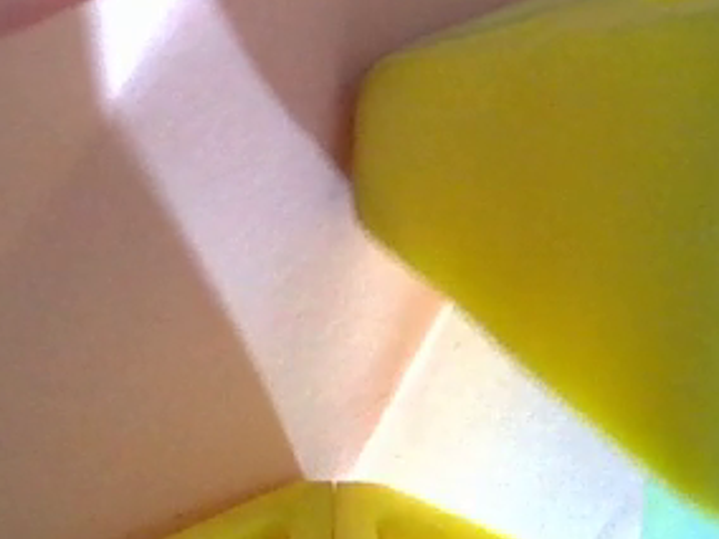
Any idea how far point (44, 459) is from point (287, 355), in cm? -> Roughly 2.3 cm
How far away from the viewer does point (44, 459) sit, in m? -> Roughly 0.074 m
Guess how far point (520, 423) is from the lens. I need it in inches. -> Roughly 4.5 in
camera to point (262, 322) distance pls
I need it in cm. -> Roughly 8.4 cm
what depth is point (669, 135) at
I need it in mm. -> Roughly 63 mm
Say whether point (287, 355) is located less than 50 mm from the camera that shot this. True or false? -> False
